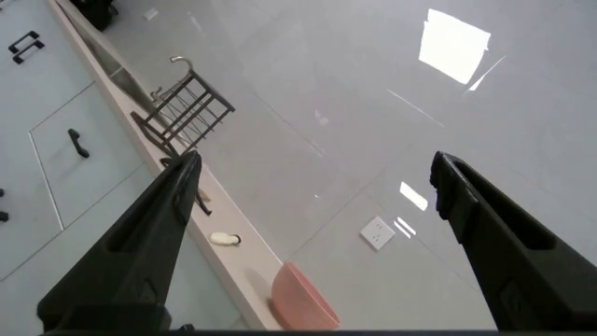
When pixel x=222, y=319 and pixel x=393, y=259 are compared by distance to the camera, the closer is pixel x=222, y=319.
The estimated depth of pixel x=457, y=301 from the camera is 88.6 centimetres.
The depth at pixel x=288, y=49 is 154.3 centimetres.
Measured from the camera, pixel x=397, y=168 is 111.2 centimetres away.
